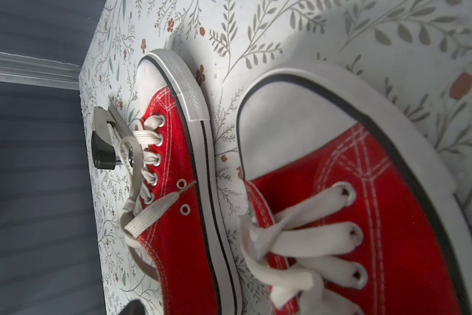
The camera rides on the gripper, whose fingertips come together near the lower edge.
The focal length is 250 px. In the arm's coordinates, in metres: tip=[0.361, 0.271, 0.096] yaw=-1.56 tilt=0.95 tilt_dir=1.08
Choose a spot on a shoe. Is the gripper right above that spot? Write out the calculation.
Shoe: pixel (169, 220)
Going straight down, the gripper lands at: (285, 286)
Error right in the picture ≈ -0.103 m
Error up in the picture ≈ 0.011 m
Picture right, in the arm's axes = (cos(yaw), sin(yaw)) = (cos(-1.56), sin(-1.56)) = (0.011, -1.000)
Picture up, in the arm's axes = (-sin(yaw), cos(yaw)) = (1.000, 0.011)
Move = error right · picture right + error up · picture up = -0.103 · (0.011, -1.000) + 0.011 · (1.000, 0.011) = (0.010, 0.103) m
New position = tip + move = (0.361, 0.271) + (0.010, 0.103) = (0.371, 0.374) m
Distance to move = √(0.010² + 0.103²) = 0.103 m
Lined up (within 0.02 m)? 0.103 ≥ 0.02, so no
